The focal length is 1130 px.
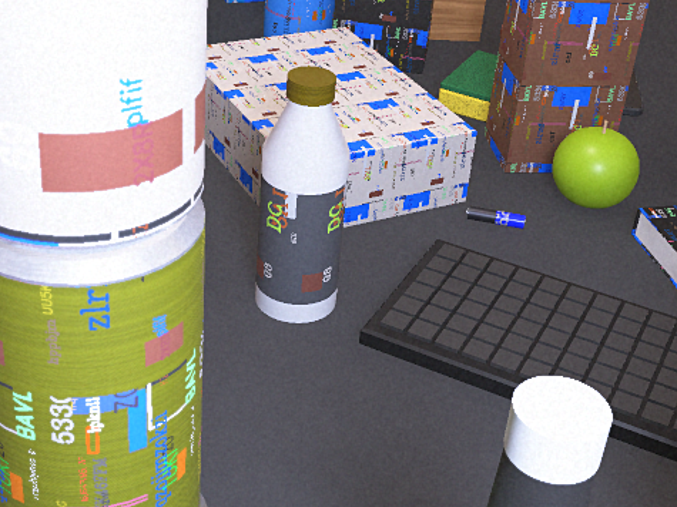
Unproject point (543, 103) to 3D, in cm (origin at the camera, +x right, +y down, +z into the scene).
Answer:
(16.6, -12.2, 91.1)

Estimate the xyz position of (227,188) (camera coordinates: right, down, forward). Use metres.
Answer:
(-0.088, -0.051, 0.886)

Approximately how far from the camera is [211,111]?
36.06 inches

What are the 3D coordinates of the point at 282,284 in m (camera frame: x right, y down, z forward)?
(-0.036, 0.020, 0.732)

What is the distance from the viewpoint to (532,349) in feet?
2.368

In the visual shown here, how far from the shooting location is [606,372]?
0.704m

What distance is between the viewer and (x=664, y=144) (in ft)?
3.322

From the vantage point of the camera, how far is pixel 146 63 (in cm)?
25.3

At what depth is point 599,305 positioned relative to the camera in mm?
764

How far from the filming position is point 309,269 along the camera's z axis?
2.380 feet

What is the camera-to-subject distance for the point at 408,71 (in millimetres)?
1098

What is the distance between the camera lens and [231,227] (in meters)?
0.840
